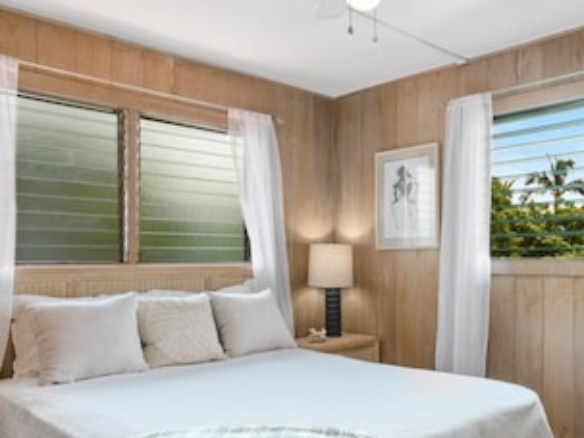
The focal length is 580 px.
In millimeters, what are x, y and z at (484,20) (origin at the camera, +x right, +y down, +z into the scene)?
(1096, -1118, 3227)

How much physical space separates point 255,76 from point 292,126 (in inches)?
18.6

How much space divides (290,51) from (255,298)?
5.24 ft

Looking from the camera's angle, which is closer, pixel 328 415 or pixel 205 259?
pixel 328 415

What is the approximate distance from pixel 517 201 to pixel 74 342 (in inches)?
105

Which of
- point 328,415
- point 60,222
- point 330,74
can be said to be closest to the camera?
point 328,415

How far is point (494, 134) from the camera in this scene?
375 centimetres

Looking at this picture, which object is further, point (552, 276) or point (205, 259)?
point (205, 259)

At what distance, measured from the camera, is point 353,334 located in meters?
4.50

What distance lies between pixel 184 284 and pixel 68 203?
0.85m

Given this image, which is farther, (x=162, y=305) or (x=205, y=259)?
(x=205, y=259)

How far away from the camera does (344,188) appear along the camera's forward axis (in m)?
4.76

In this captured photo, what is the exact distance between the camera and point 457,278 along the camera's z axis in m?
3.67

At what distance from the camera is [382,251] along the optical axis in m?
4.42

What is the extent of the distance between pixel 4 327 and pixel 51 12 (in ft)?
5.52

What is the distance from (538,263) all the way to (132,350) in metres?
2.38

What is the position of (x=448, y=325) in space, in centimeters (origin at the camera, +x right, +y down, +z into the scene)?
(105, 71, 376)

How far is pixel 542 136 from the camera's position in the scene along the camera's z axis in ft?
11.5

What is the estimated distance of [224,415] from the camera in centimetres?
216

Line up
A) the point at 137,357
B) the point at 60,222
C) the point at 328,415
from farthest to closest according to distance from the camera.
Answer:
the point at 60,222
the point at 137,357
the point at 328,415

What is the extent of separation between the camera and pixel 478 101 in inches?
147

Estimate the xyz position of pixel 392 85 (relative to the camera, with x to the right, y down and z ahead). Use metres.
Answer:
(0.78, -1.01, 4.43)

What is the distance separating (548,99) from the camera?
342 centimetres
